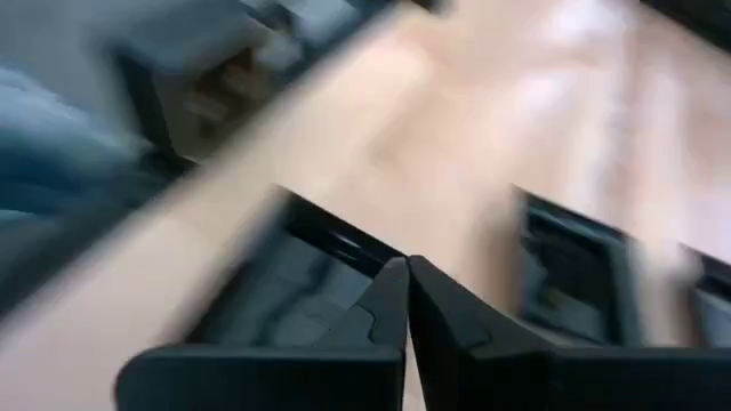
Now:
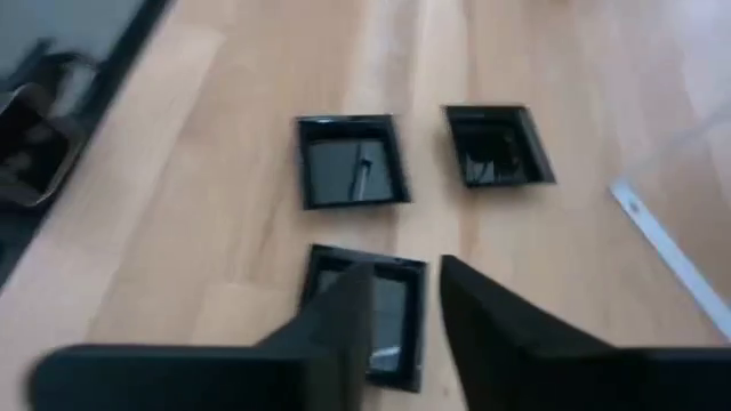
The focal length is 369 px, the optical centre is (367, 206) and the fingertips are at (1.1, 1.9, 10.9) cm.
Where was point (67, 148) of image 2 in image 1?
[247, 111]
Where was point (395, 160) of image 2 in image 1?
[622, 295]
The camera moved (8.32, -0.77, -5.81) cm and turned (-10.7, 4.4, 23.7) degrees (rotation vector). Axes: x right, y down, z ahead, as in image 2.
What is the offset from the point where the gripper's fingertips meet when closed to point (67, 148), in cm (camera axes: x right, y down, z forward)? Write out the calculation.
In image 1: (247, 111)
Lens distortion: small
With the camera's turn undone = (247, 111) rotated by (10.7, -4.4, -23.7) degrees = (162, 100)
Disparity in x = 162 - 67 = 95 px
Pixels from centre = 162 - 367 = -205 px
Depth = (focal length * move right - pixels from centre * move ahead) / disparity = (369 * 8.32 - (-205) * (-5.81)) / 95 = (3070.08 - 1191.05) / 95 = 1879.03 / 95 = 19.8 cm
Right of the camera: about -16.3 cm
Down from the camera: about -3.1 cm
Offset = (right, down, depth) - fingertips = (-16.3, -3.1, 19.8) - (1.1, 1.9, 10.9) = (-17.4, -5.0, 8.9) cm
Between the fingers? no
